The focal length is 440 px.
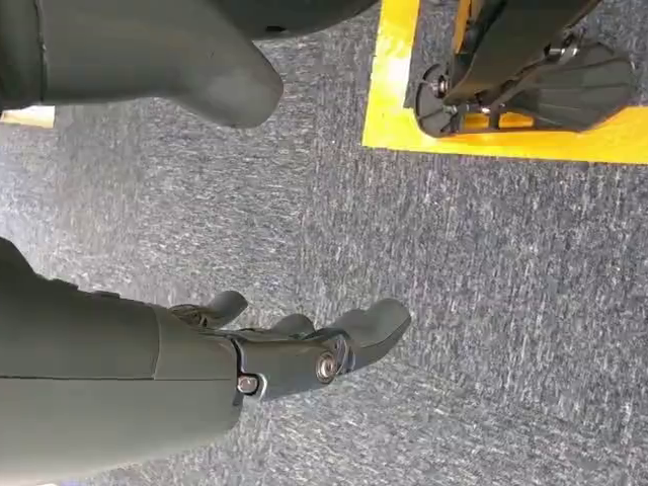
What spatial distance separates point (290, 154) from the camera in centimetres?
83.6

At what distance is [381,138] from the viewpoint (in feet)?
2.40

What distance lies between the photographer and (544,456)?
0.61 meters

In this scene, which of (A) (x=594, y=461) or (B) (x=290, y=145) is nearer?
(A) (x=594, y=461)

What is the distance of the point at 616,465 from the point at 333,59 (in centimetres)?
72.1

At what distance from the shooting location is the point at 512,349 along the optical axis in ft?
2.05

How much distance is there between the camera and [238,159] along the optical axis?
0.91m

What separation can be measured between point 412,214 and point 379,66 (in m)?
0.25

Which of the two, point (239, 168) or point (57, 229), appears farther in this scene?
point (57, 229)

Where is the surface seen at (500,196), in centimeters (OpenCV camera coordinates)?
(24.5, -6.4, 63.2)

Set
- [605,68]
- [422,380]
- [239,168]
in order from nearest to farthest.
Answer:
[605,68] < [422,380] < [239,168]

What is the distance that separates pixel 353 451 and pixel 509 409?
28.7cm

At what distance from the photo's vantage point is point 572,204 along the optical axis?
584 millimetres

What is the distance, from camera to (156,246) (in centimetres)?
108.2

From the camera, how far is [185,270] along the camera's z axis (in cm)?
101.6

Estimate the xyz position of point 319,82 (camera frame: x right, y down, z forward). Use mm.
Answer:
(-9, -290, 795)

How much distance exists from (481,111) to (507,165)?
82 millimetres

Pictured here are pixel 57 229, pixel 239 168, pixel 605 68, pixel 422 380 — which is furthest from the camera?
pixel 57 229

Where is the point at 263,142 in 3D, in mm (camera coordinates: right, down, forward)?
(-122, -202, 872)

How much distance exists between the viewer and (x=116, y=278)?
1187mm

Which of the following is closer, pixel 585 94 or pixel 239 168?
pixel 585 94

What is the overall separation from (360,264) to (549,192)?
30.0 cm

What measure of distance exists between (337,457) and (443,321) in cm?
33.3
